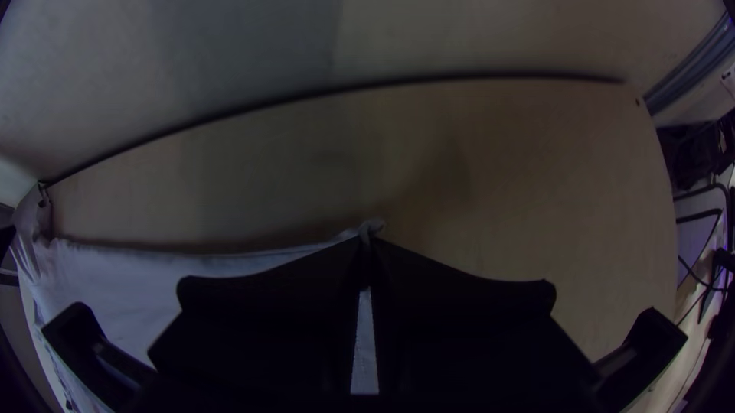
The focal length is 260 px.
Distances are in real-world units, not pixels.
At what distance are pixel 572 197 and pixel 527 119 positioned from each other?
2.23 inches

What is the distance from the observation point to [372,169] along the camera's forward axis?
133mm

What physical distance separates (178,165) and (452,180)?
0.546ft

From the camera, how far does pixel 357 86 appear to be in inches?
6.01

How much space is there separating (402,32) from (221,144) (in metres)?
0.12

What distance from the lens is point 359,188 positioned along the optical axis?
5.15 inches

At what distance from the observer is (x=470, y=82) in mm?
146

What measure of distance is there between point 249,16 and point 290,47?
2.9 cm

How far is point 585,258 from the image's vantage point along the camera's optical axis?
11.4 centimetres

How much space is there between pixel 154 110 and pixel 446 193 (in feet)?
0.65

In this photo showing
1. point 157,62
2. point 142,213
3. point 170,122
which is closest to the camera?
point 157,62

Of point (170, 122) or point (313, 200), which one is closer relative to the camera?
point (313, 200)

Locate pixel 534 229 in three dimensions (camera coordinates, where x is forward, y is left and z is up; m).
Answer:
(0.121, -0.093, -0.030)

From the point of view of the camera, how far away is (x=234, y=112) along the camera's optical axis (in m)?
0.15

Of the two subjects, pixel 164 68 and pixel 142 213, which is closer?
pixel 164 68

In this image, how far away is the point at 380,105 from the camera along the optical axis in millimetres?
143

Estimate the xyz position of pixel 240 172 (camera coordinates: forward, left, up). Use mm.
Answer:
(136, 71, 1)

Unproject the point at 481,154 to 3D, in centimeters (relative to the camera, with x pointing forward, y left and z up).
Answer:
(13.3, -6.2, 1.1)

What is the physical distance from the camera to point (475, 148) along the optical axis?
0.13 metres

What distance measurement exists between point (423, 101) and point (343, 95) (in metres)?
0.04

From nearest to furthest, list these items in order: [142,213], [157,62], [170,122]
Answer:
[157,62], [142,213], [170,122]

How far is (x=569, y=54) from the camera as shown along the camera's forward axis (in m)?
0.14

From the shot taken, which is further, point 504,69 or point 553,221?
point 504,69
